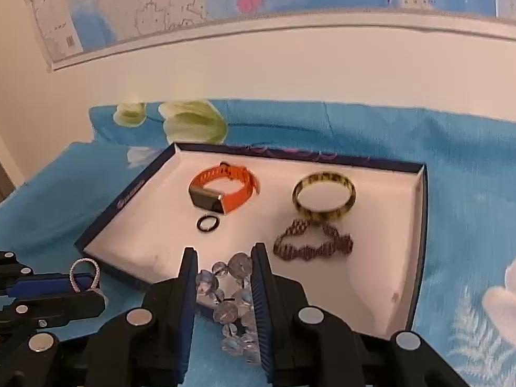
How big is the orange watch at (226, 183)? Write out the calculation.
Actual size ~ 6.6 cm
Edges: (195, 205), (248, 170)
Apparent size = sqrt((248 - 195)**2 + (205 - 170)**2) = 64 px
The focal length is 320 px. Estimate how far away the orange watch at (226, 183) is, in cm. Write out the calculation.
Depth = focal length * actual size / apparent size = 320 * 6.6 / 64 = 33.0 cm
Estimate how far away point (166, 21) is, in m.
0.408
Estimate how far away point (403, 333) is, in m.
0.067
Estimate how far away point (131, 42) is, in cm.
46.3
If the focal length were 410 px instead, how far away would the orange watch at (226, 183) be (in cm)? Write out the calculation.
Depth = focal length * actual size / apparent size = 410 * 6.6 / 64 = 42.3 cm
